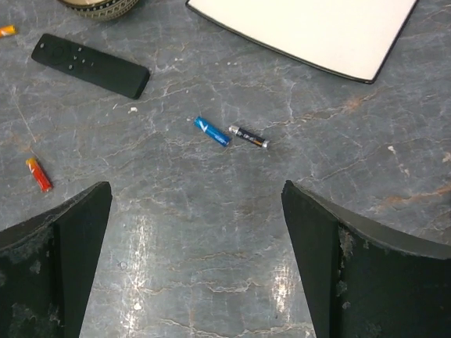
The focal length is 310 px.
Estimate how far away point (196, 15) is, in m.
0.359
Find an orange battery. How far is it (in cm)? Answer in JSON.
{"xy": [37, 171], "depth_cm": 33.4}
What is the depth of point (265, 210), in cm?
29.6
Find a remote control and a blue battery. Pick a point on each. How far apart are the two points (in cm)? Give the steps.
Remote control: at (116, 75), depth ≈ 34.4 cm
Blue battery: at (202, 123), depth ≈ 31.7 cm
Gap in the image plane ≈ 11.1 cm
Depth gap = 34.4 - 31.7 = 2.7 cm
Distance = √(gap in the image plane² + depth gap²) = √(11.1² + 2.7²) = 11.4 cm
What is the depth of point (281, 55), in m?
0.331
